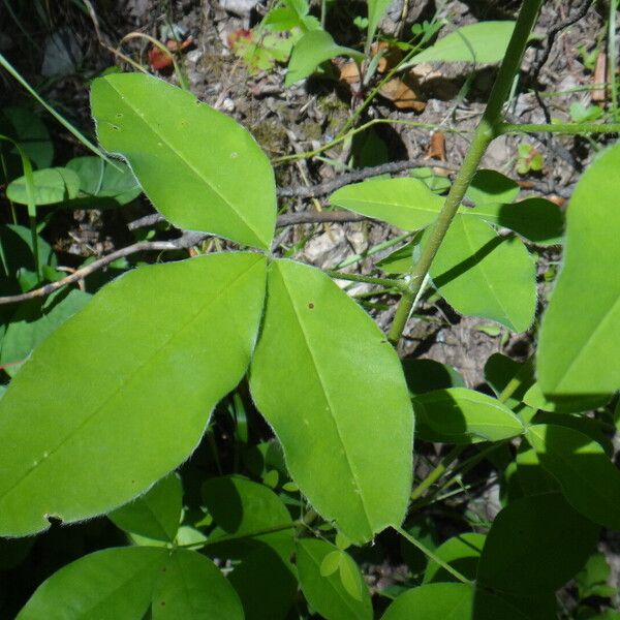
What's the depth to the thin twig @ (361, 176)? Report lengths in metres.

0.311 m.

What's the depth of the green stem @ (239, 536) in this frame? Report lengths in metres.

0.245 m.

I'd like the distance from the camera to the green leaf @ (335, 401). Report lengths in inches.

7.3 in.

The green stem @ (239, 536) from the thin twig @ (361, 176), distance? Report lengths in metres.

0.129 m.

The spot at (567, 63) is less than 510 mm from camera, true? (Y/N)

Y.

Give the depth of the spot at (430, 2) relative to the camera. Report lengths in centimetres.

35.6 cm.

